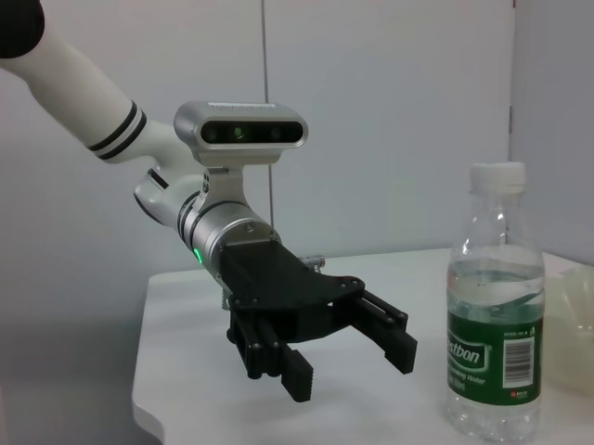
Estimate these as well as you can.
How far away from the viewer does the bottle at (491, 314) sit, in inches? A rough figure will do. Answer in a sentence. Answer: The bottle at (491, 314) sits about 14 inches away.
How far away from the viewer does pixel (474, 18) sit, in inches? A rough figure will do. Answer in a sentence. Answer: Pixel (474, 18) sits about 35 inches away.
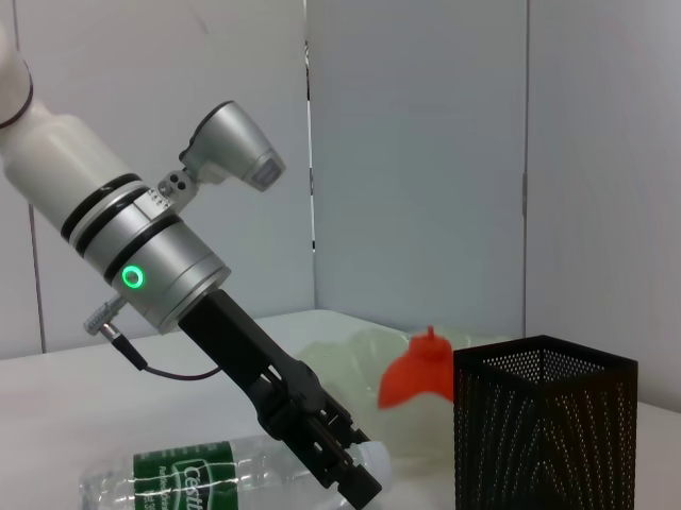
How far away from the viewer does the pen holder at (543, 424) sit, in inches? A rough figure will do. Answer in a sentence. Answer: The pen holder at (543, 424) sits about 13 inches away.
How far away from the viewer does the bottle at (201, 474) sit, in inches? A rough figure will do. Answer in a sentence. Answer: The bottle at (201, 474) sits about 14 inches away.
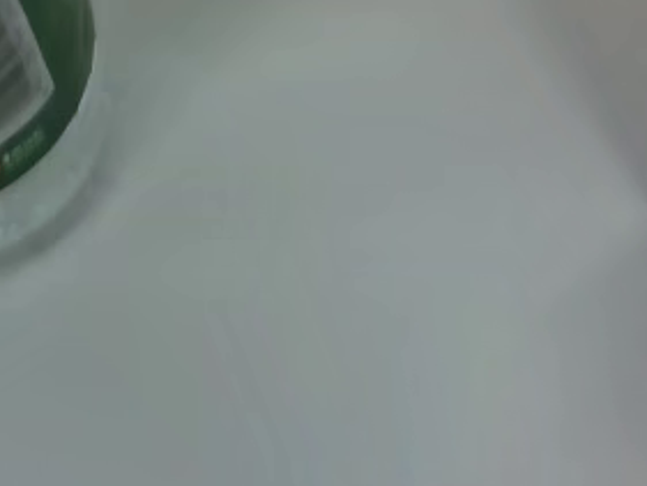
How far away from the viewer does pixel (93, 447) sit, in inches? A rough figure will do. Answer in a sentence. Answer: Pixel (93, 447) sits about 9 inches away.
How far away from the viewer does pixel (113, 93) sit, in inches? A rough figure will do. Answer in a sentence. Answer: Pixel (113, 93) sits about 9 inches away.
